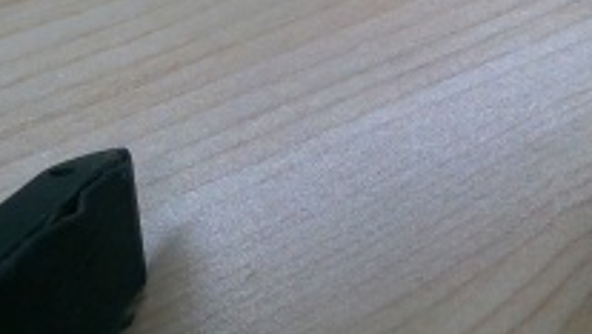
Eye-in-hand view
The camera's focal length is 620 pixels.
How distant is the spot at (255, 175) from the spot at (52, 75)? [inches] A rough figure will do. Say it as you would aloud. two inches
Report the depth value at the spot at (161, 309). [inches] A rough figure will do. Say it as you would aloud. four inches
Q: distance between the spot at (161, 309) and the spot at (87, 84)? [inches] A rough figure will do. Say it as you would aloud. two inches
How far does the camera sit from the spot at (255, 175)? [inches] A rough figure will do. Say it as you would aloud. four inches
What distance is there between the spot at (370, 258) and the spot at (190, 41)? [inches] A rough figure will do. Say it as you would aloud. two inches
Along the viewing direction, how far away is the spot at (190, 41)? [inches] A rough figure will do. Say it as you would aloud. five inches
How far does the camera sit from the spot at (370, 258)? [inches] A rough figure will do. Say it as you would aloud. four inches
